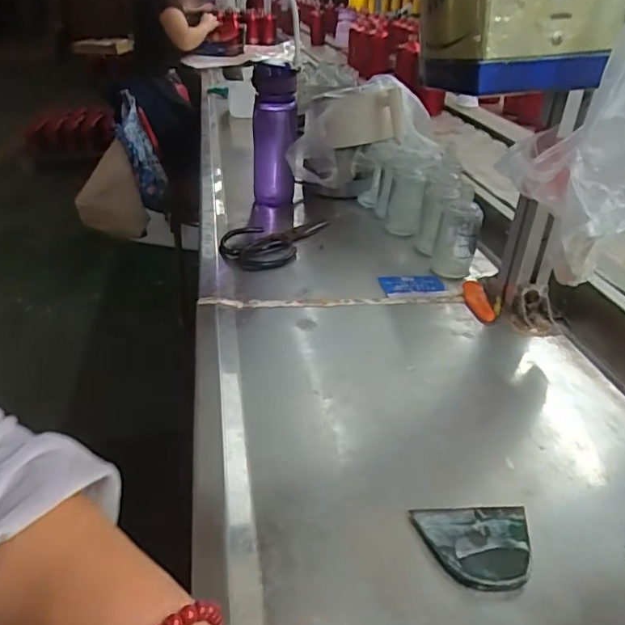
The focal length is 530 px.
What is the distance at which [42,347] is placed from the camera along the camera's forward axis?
1705mm

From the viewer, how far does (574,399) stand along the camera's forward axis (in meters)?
0.541

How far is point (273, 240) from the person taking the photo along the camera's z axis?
2.542 ft

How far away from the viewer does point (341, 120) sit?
2.739 feet

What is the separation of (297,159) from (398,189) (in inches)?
6.76

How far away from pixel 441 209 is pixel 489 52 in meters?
0.291

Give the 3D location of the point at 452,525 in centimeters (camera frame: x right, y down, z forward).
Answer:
(9.9, 15.2, 39.9)

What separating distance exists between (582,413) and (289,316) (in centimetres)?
31.0

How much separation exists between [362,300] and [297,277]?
91mm

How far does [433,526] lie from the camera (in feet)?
1.301

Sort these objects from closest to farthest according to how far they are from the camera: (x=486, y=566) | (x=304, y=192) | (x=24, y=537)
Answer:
1. (x=24, y=537)
2. (x=486, y=566)
3. (x=304, y=192)

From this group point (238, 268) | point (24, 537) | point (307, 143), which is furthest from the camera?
point (307, 143)

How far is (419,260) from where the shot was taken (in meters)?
0.761

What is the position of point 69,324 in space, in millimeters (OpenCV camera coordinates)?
(-805, 40, 1707)

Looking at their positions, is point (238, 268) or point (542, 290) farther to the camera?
point (238, 268)

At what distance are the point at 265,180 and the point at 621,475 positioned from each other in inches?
25.74

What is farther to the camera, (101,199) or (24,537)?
(101,199)

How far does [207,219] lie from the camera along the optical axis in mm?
827

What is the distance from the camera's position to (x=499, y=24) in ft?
1.480

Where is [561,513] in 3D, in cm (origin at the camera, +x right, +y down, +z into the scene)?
(18.9, 15.2, 42.9)

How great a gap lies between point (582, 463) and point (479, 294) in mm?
242

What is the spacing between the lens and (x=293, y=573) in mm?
357
